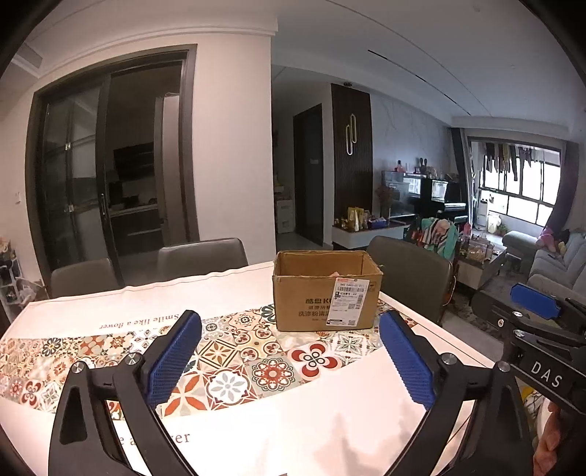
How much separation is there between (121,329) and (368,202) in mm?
3156

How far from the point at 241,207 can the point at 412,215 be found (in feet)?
9.983

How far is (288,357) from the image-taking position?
0.429m

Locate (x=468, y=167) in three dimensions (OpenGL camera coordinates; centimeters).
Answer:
(373.0, 171.0, -339.1)

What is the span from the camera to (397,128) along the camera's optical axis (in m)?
2.917

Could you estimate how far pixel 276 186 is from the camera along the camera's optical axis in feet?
13.189

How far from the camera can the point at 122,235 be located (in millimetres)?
2795

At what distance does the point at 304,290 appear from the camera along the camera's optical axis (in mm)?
463

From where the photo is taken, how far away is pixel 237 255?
884mm

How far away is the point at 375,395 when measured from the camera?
31.8 centimetres

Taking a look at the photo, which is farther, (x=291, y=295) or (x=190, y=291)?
(x=190, y=291)

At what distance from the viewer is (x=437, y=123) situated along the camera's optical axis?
127.79 inches

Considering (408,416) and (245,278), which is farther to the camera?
(245,278)

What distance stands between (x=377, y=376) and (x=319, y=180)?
3.064 metres

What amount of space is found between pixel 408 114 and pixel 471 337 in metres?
3.471

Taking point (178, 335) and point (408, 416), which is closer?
point (178, 335)

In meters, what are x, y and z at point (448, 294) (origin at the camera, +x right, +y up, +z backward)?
(1.172, -0.339, -1.341)

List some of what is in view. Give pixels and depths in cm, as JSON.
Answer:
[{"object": "patterned runner", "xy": [234, 366], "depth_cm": 40.1}, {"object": "desk", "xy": [293, 432], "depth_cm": 26.3}]
